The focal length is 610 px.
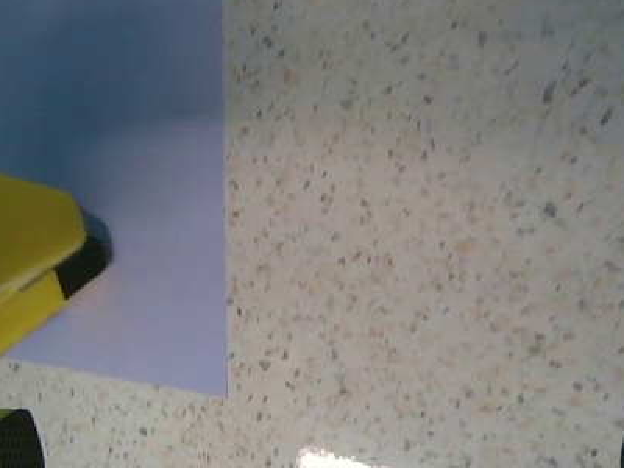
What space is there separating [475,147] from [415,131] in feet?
0.063

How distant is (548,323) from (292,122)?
0.104 m

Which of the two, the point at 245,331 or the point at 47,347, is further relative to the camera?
the point at 47,347

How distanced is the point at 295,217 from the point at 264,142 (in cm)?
2.9

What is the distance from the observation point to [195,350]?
0.773ft

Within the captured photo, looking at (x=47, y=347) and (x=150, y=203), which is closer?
(x=150, y=203)

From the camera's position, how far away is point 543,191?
0.166m

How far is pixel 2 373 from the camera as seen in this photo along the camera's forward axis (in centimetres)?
30.6

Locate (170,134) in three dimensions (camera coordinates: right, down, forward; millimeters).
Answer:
(-55, -39, 239)

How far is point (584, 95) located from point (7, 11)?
0.886ft

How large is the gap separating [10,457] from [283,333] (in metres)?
0.131

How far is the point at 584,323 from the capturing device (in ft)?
0.530

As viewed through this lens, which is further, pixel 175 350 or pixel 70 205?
pixel 175 350

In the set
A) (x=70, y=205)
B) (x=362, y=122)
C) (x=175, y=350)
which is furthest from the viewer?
(x=175, y=350)

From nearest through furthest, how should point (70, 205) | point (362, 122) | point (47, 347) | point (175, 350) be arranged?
point (70, 205) → point (362, 122) → point (175, 350) → point (47, 347)

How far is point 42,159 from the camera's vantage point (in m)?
0.283

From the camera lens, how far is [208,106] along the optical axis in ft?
0.749

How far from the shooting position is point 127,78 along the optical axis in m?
0.251

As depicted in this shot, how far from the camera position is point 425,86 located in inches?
7.19

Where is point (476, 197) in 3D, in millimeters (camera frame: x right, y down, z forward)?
(48, -11, 176)

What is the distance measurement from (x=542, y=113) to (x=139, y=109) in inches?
6.22

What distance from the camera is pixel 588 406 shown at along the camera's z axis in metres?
0.162

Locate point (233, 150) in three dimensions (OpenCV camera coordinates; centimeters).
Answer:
(-2.9, -3.1, 22.3)
